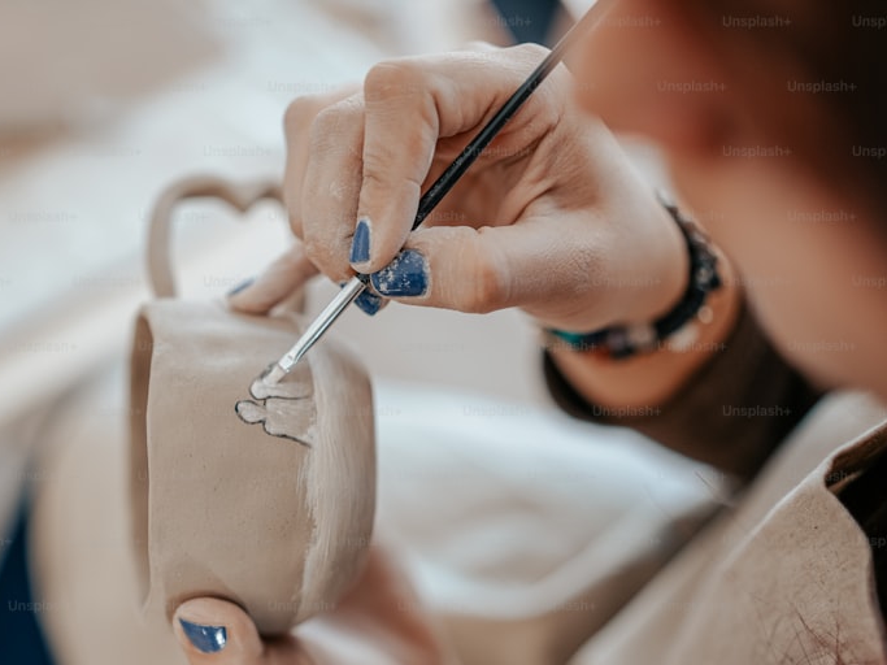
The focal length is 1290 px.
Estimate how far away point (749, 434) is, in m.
0.414
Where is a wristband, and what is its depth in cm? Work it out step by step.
Position in the image: (670, 320)
Edge pixels: (603, 353), (716, 256)
Span in the image = sqrt((716 - 603)^2 + (353 - 256)^2) = 149 px
Physical span: about 4.6 cm
Depth = focal length * physical span / span in the image = 1290 * 4.6 / 149 = 39.8 cm
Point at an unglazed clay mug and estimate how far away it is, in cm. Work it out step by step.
Position in the image: (243, 450)
Edge pixels: (185, 181), (286, 629)
Span in the image = sqrt((286 - 185)^2 + (629 - 181)^2) = 459 px
Physical span: about 11.0 cm
Depth = focal length * physical span / span in the image = 1290 * 11.0 / 459 = 30.9 cm
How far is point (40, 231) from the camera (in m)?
0.506
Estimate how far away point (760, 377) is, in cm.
40.5
